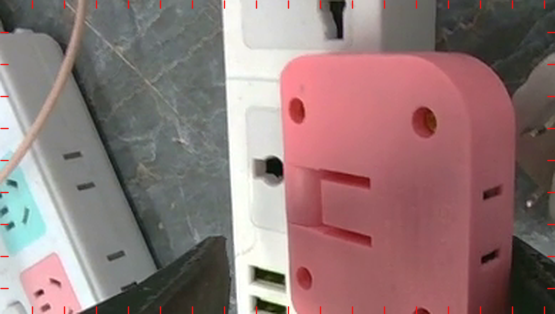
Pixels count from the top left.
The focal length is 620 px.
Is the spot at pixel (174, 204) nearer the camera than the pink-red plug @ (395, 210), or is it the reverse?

the pink-red plug @ (395, 210)

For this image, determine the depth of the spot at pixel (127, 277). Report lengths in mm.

243 millimetres

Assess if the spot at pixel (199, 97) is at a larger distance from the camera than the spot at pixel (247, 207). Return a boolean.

true

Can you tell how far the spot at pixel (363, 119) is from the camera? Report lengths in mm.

117 millimetres

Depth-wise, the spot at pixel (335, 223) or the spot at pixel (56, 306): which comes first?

the spot at pixel (335, 223)

